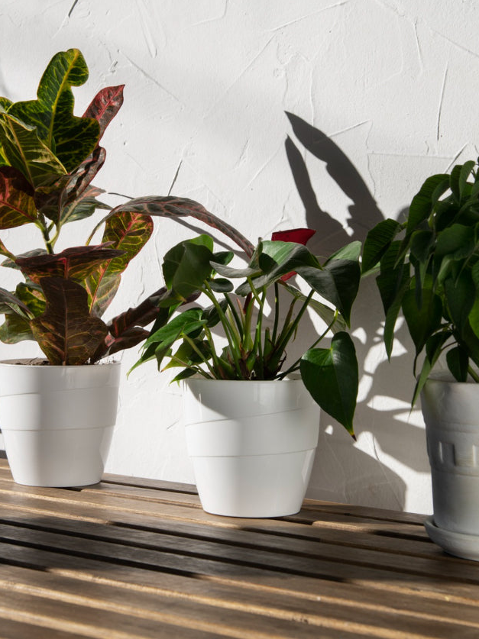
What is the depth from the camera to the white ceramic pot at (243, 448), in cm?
108.9
